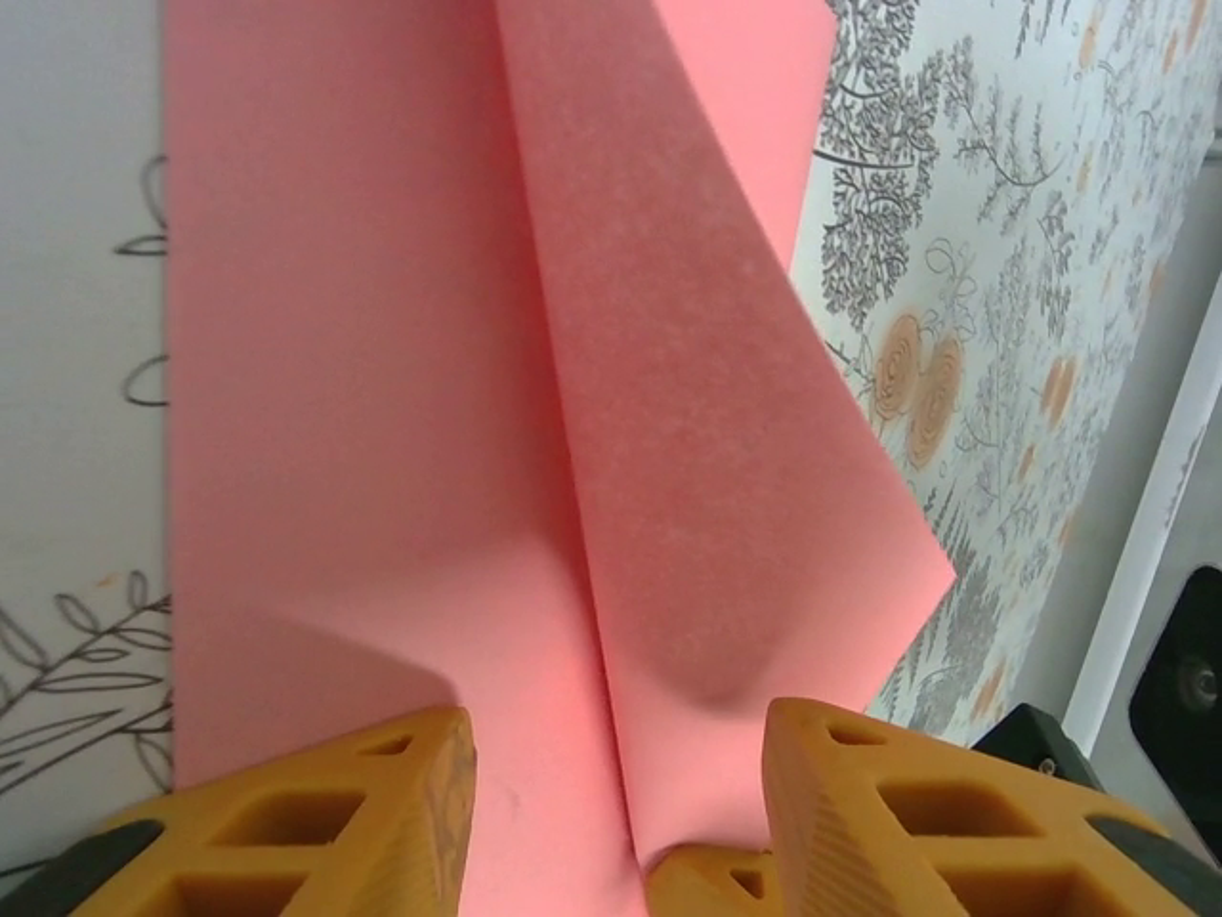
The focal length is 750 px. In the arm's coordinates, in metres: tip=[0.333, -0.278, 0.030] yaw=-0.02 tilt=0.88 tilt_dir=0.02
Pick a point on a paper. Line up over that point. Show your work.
Paper: at (384, 472)
Going straight down, the gripper lands at: (517, 679)
Error right in the picture ≈ -0.015 m
Error up in the picture ≈ 0.037 m
Picture right, in the arm's axes = (cos(yaw), sin(yaw)) = (cos(-0.02), sin(-0.02)) = (1.000, -0.020)
Picture up, in the arm's axes = (-sin(yaw), cos(yaw)) = (0.020, 1.000)
Move = error right · picture right + error up · picture up = -0.015 · (1.000, -0.020) + 0.037 · (0.020, 1.000) = (-0.014, 0.037) m
New position = tip + move = (0.333, -0.278) + (-0.014, 0.037) = (0.319, -0.241) m
Length of the move = √((-0.014)² + 0.037²) = 0.040 m
Already lined up (within 0.02 m)? 0.040 ≥ 0.02, so no
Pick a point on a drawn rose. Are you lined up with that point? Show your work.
Drawn rose: at (898, 367)
Going straight down, the gripper lands at: (517, 679)
Error right in the picture ≈ 0.130 m
Error up in the picture ≈ 0.014 m
Picture right, in the arm's axes = (cos(yaw), sin(yaw)) = (cos(-0.02), sin(-0.02)) = (1.000, -0.020)
Picture up, in the arm's axes = (-sin(yaw), cos(yaw)) = (0.020, 1.000)
Move = error right · picture right + error up · picture up = 0.130 · (1.000, -0.020) + 0.014 · (0.020, 1.000) = (0.130, 0.011) m
New position = tip + move = (0.333, -0.278) + (0.130, 0.011) = (0.463, -0.267) m
Length of the move = √(0.130² + 0.011²) = 0.130 m
Lined up (within 0.02 m)? 0.130 ≥ 0.02, so no
